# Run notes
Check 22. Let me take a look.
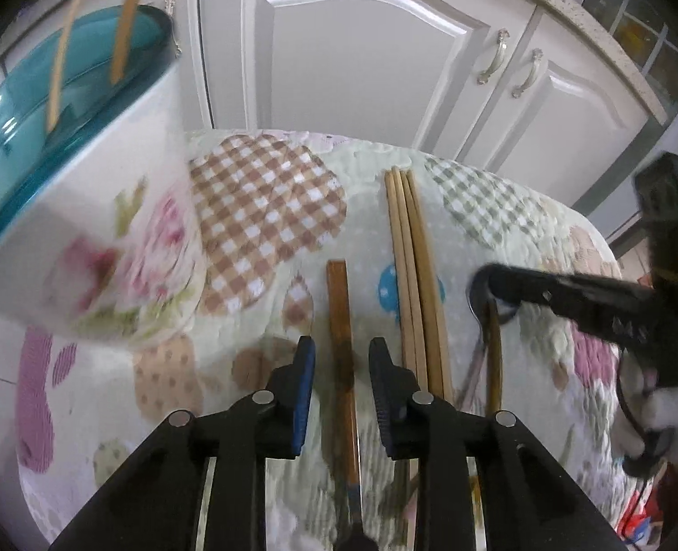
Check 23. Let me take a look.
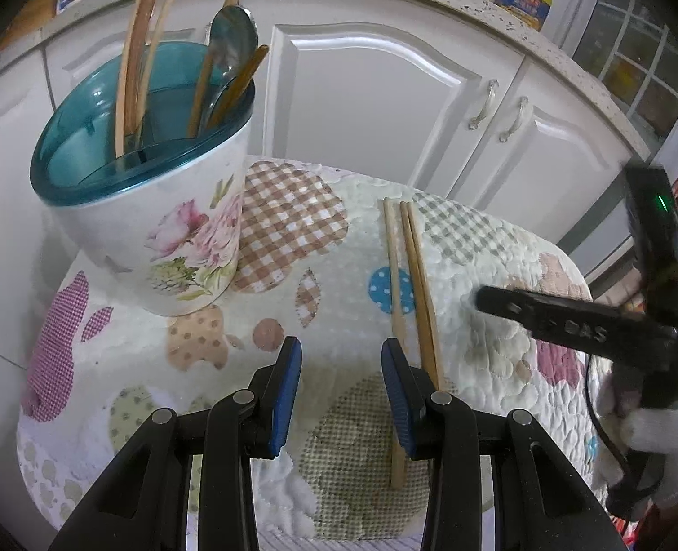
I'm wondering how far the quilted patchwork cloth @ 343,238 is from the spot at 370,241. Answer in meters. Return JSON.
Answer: {"value_m": 0.022}
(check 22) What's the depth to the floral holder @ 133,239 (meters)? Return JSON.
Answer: {"value_m": 0.063}
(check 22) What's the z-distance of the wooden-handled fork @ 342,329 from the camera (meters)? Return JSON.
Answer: {"value_m": 0.139}
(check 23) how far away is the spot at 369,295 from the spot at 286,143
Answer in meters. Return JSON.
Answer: {"value_m": 0.370}
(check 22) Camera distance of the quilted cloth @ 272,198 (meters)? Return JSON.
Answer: {"value_m": 0.171}
